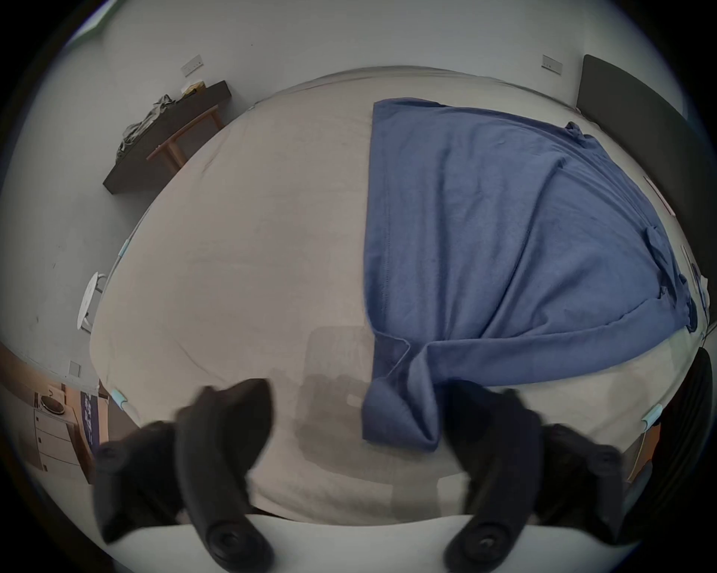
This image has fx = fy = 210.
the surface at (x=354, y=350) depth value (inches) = 5.0
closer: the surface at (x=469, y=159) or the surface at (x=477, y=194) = surface at (x=477, y=194)
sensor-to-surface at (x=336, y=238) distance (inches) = 6.8
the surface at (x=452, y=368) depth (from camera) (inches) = 4.3
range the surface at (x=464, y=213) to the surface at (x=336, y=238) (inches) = 4.4
